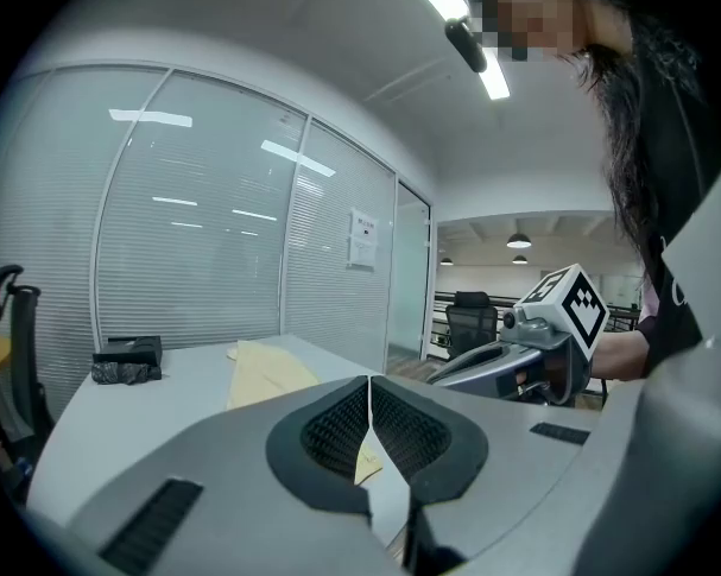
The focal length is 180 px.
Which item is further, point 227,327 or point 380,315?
point 380,315

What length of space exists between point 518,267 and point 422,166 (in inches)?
131.80

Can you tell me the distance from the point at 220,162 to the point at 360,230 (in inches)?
43.84

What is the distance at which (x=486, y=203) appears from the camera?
2.011 meters

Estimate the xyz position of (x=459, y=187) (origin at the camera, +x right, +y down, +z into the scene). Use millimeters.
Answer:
(1464, -1523, 2280)

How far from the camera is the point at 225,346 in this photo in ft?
2.427

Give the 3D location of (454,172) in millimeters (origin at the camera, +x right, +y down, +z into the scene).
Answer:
(1446, -1806, 2325)

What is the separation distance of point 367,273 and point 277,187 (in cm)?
98.5

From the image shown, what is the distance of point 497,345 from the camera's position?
17.2 centimetres

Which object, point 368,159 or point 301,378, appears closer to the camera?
point 301,378

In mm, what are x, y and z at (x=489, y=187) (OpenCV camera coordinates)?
(1777, -1411, 1965)

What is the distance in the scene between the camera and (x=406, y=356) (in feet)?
7.426

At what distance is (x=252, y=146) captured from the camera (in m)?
0.836

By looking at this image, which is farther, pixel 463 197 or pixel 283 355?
pixel 463 197

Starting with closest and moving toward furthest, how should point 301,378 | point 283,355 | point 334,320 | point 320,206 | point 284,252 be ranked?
point 301,378 < point 283,355 < point 284,252 < point 320,206 < point 334,320

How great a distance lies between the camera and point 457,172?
90.08 inches

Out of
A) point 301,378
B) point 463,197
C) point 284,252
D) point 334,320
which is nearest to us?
point 301,378

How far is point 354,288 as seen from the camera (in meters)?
1.502

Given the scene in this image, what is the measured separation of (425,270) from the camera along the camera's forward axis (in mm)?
2460

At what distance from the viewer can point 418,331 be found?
2.424 metres

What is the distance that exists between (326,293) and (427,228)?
188.8 cm

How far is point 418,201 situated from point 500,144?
160.6cm

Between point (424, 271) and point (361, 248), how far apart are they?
127.3 centimetres
